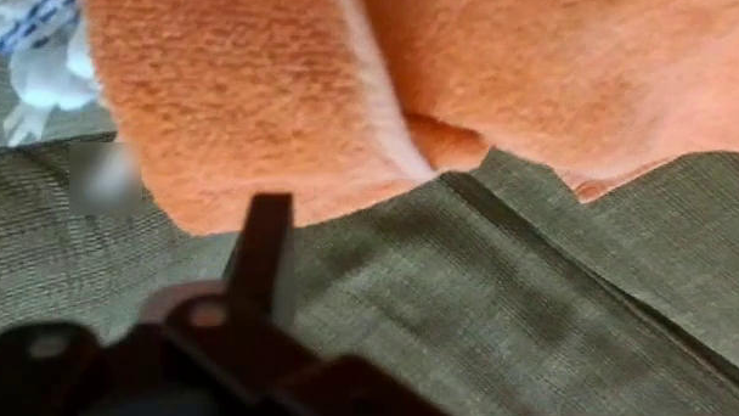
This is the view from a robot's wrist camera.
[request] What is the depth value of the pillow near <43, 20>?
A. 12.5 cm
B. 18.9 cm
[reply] B
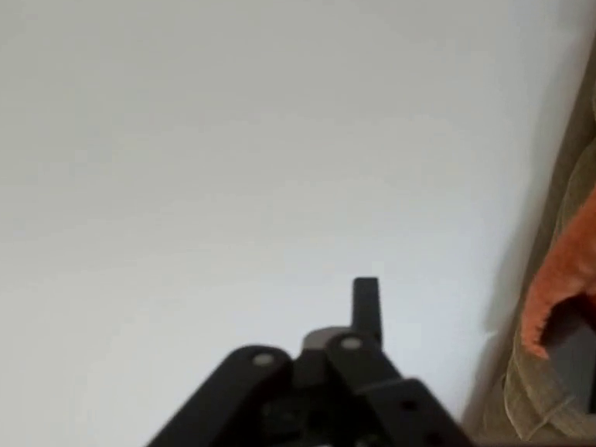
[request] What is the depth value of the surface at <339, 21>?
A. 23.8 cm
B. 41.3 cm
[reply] B
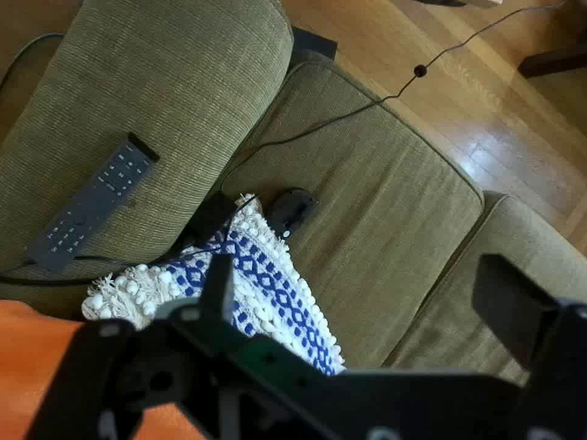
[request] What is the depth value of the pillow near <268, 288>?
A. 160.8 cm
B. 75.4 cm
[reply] B
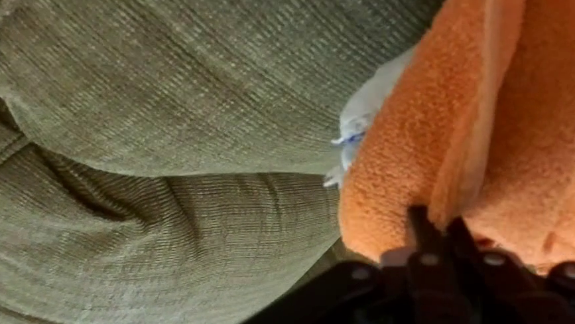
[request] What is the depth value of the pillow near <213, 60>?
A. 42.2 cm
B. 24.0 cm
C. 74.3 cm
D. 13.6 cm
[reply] B
